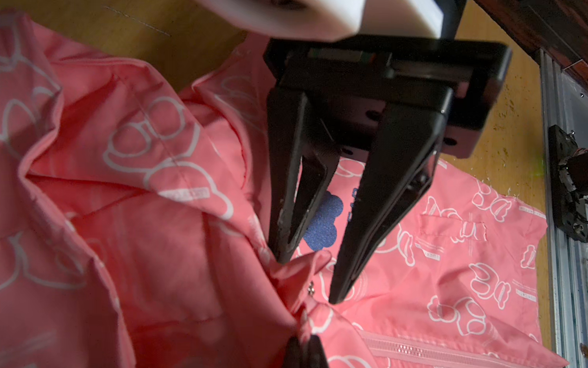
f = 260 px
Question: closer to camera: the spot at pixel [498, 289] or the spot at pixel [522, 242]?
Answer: spot at pixel [498, 289]

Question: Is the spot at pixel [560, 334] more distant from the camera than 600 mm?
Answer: Nope.

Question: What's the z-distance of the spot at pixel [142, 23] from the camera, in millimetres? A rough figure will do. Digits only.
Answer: 234

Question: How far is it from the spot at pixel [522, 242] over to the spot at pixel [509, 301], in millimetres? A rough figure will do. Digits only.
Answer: 84

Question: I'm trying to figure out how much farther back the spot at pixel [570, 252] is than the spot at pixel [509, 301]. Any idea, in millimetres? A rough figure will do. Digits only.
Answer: 113

